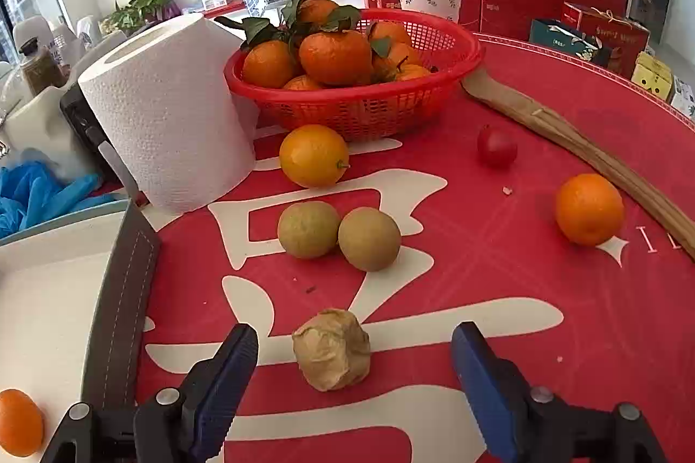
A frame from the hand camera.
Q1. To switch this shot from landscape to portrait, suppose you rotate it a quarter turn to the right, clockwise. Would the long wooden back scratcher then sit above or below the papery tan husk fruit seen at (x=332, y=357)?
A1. below

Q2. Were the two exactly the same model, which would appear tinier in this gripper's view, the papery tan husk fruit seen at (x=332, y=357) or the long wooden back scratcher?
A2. the long wooden back scratcher

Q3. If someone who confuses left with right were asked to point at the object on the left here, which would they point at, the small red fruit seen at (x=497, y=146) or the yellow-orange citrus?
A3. the small red fruit

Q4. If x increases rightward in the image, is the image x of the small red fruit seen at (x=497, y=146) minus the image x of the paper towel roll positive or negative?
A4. positive

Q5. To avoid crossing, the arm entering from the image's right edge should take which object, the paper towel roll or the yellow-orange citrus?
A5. the yellow-orange citrus

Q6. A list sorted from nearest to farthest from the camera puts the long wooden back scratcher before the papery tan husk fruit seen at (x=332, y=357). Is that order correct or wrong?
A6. wrong

